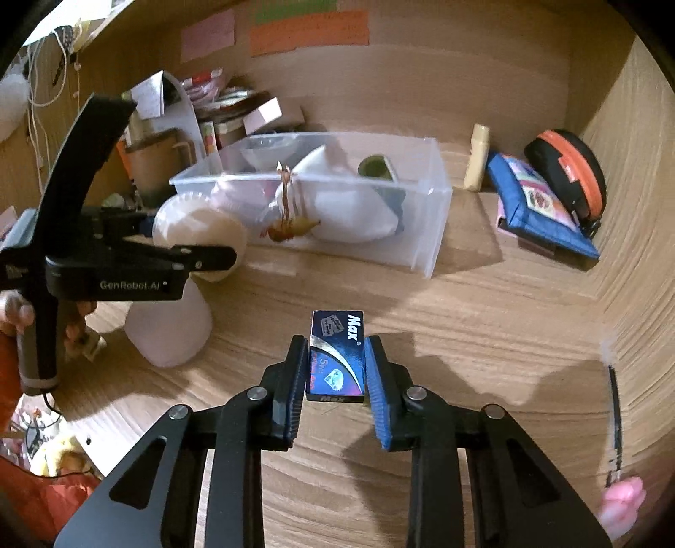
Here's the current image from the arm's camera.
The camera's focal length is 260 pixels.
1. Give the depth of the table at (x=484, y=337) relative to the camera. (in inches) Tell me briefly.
Estimated at 6.3 in.
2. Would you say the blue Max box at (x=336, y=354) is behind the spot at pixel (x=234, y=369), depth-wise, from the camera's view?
nope
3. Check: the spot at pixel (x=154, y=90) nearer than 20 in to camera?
yep
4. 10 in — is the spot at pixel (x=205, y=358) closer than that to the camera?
yep
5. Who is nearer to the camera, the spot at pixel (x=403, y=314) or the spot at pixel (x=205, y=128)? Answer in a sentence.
The spot at pixel (x=403, y=314) is in front.
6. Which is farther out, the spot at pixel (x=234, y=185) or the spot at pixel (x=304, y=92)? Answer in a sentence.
The spot at pixel (x=304, y=92) is the more distant one.
